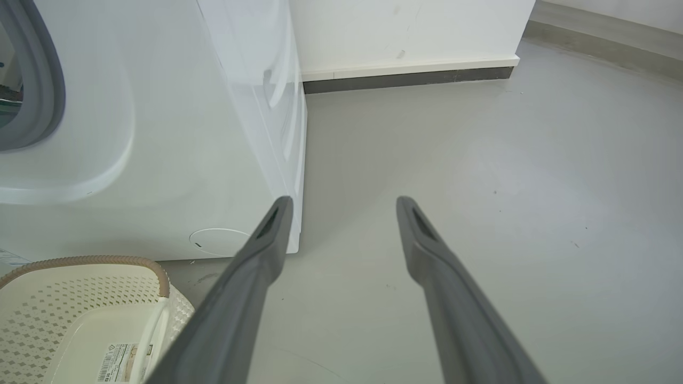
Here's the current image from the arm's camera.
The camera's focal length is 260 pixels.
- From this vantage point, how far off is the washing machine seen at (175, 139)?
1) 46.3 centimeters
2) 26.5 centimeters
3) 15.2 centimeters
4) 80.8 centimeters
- 2
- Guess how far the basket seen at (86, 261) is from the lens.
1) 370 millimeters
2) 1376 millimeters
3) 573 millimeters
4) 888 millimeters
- 1
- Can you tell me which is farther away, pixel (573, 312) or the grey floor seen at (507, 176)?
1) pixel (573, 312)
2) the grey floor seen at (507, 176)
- 2
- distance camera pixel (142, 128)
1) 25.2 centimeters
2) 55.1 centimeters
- 1
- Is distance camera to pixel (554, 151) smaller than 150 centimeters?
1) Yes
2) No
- 1
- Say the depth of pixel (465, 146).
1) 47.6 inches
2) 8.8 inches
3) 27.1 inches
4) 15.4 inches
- 3
